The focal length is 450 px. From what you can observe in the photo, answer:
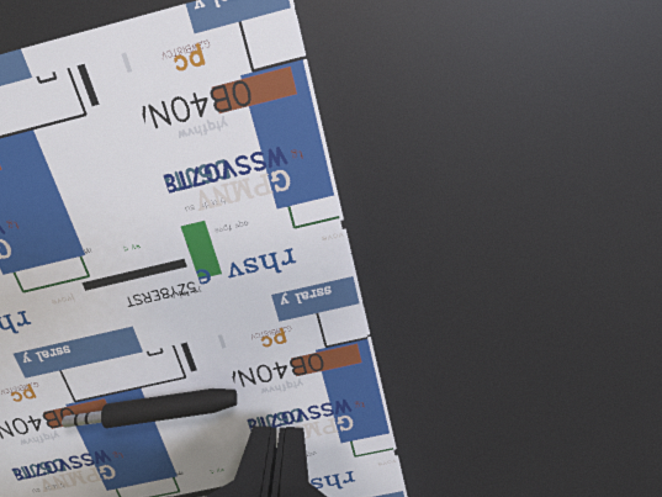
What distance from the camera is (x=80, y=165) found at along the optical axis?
11.9 centimetres

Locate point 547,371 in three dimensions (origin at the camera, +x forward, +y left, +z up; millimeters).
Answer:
(166, -76, -43)

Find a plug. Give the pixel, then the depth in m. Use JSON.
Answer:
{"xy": [157, 408], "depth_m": 0.137}

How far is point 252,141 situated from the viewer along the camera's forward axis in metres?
0.119

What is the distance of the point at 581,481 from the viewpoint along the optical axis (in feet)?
0.601

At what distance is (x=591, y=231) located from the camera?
149 millimetres

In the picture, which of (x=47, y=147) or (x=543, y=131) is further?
(x=543, y=131)

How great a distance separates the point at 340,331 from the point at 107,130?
8.7 cm

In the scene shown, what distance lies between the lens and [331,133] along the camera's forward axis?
5.28 inches

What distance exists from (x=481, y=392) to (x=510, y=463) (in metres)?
0.035

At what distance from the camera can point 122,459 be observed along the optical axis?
0.151m

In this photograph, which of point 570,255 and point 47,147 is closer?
point 47,147

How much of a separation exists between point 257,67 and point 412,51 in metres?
0.045

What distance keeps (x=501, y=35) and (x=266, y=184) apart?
7.8 cm

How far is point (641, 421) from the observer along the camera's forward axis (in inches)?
6.89

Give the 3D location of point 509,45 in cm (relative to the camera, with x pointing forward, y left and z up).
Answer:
(12.9, -5.0, 5.8)

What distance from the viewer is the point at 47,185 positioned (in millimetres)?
120

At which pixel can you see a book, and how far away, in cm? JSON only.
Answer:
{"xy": [143, 264], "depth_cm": 12.9}
